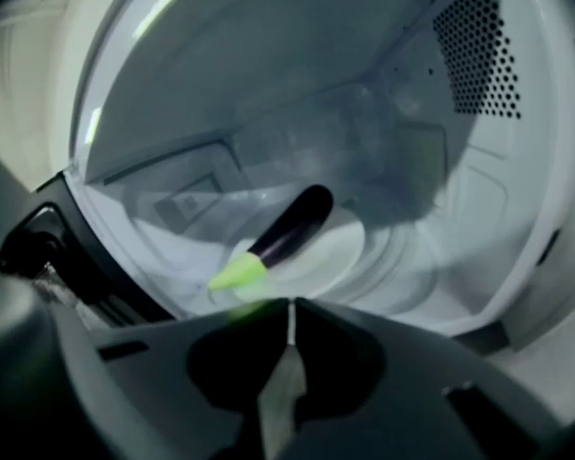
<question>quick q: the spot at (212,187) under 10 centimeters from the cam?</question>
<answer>No.</answer>
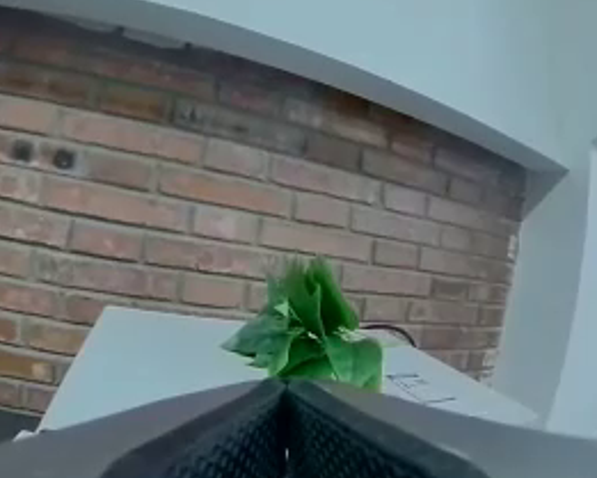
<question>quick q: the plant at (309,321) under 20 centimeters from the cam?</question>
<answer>No.</answer>
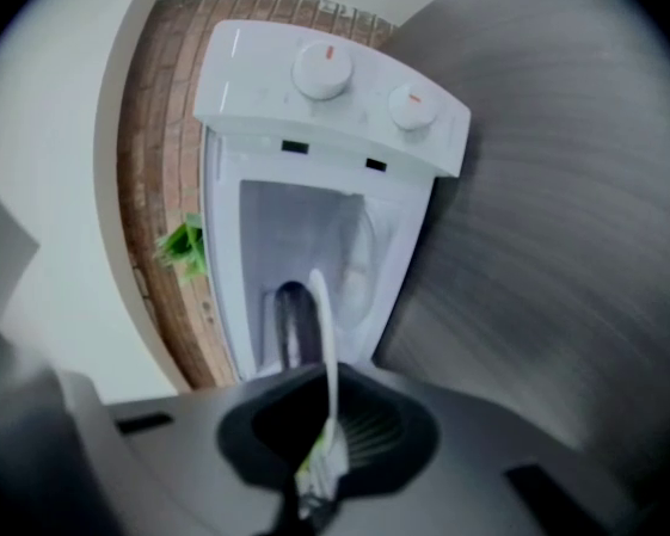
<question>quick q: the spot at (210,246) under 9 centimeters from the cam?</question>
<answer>No.</answer>
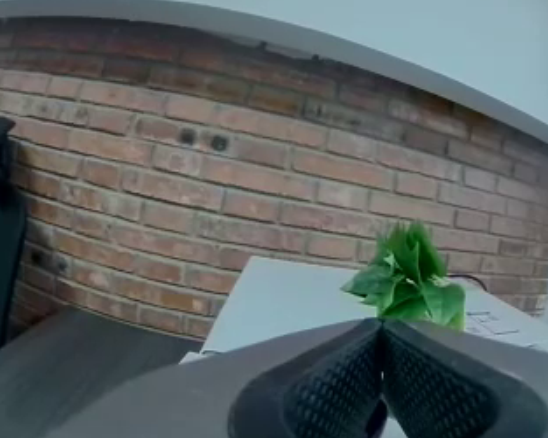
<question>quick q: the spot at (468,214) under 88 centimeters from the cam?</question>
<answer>Yes.</answer>
